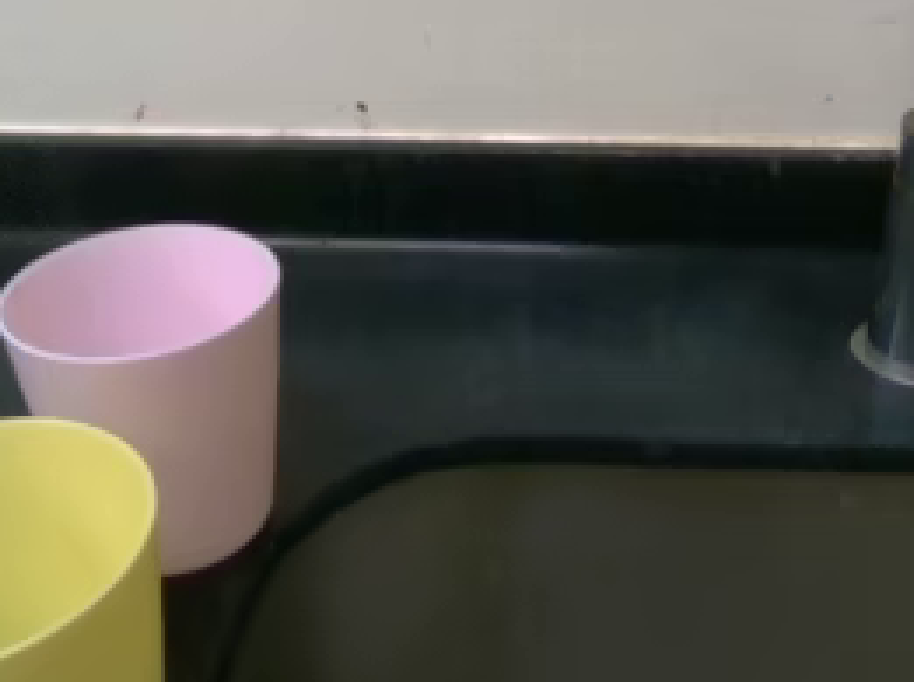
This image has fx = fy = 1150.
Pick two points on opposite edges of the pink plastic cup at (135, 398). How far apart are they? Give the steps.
Physical size ~ 6.5 cm
Opposite edges: (26, 398), (274, 398)
Size in pixels = 274 - 26 = 248 px
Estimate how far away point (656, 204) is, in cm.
50.6
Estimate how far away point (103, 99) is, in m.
0.51
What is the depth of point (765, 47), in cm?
49.3
